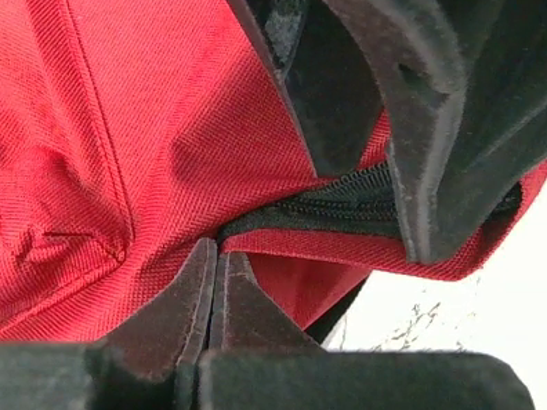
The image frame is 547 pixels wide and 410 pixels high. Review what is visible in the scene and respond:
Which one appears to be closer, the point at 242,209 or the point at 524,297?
the point at 242,209

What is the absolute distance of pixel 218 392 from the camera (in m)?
0.03

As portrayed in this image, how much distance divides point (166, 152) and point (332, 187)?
4.9cm

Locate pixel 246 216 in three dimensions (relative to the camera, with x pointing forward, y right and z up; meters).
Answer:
(0.156, -0.008, -0.003)

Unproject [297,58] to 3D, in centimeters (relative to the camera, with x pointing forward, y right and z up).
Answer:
(12.3, 0.5, 3.3)

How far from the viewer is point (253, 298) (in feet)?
0.34

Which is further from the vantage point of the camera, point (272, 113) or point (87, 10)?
point (87, 10)

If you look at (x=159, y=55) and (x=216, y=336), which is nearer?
(x=216, y=336)

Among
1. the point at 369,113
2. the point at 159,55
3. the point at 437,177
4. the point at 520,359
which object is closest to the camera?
the point at 437,177

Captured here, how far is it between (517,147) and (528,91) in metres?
0.02

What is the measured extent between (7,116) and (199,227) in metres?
0.08

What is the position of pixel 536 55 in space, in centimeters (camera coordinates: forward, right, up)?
(9.8, 4.7, 2.7)

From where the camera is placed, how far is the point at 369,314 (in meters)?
0.24

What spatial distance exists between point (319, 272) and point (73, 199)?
8.4 centimetres

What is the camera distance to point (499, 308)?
232 mm

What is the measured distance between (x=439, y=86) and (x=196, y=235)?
3.77 inches

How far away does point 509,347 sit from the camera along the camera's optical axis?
22.9 centimetres

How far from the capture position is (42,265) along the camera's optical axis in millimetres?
159

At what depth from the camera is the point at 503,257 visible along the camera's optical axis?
0.765ft

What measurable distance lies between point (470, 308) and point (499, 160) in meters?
0.13

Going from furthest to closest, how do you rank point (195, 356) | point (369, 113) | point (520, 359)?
point (520, 359)
point (369, 113)
point (195, 356)

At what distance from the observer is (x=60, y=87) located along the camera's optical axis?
0.570ft

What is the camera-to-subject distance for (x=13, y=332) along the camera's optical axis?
0.535ft
